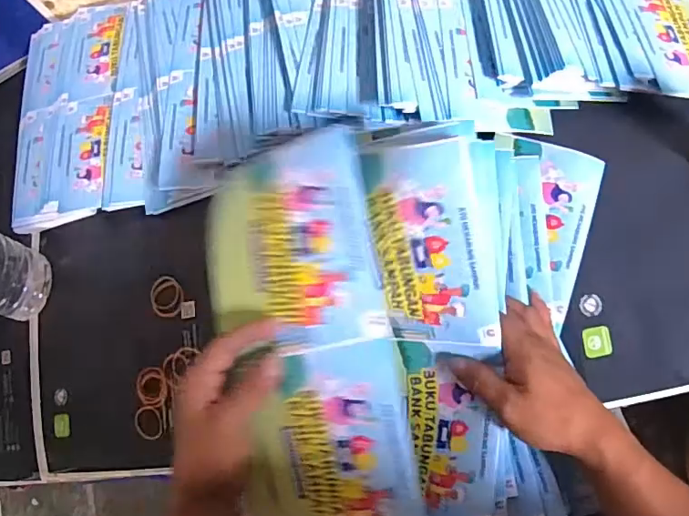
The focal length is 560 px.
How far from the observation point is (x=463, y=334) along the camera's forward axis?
1.327ft

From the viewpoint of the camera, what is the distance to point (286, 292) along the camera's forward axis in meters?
0.401

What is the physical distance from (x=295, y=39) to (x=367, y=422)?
0.398m

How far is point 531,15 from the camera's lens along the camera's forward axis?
497 millimetres

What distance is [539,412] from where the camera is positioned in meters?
0.364

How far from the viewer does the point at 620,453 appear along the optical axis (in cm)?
33.9

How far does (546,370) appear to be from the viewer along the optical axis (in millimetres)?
371

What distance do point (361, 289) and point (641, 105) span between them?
0.353 meters

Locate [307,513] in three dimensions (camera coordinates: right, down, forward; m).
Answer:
(-0.030, 0.185, 0.379)

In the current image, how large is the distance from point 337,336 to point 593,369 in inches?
8.96

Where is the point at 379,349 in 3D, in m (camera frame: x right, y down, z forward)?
(0.023, 0.061, 0.373)

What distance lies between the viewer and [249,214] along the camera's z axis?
0.423 metres

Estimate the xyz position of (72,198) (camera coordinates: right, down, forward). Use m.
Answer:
(-0.318, -0.074, 0.599)

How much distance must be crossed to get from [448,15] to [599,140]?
196 millimetres

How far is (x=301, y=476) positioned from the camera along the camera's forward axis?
0.381 metres

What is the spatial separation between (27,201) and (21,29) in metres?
0.288

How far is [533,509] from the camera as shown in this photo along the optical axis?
39.3cm
